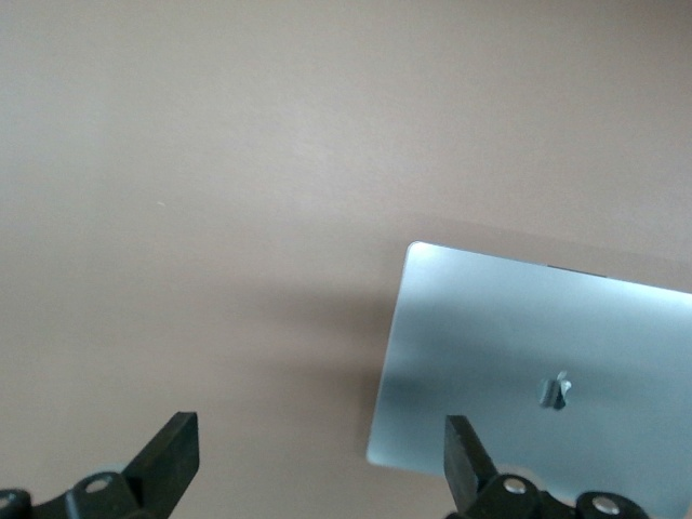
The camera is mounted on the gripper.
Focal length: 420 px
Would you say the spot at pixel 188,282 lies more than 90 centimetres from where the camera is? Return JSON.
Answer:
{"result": false}
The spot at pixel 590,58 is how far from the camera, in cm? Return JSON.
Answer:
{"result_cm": 35}
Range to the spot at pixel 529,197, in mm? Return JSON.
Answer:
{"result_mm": 367}
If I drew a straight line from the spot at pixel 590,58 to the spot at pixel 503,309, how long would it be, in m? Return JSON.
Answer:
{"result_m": 0.23}
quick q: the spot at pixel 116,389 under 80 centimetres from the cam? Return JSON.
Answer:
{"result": true}
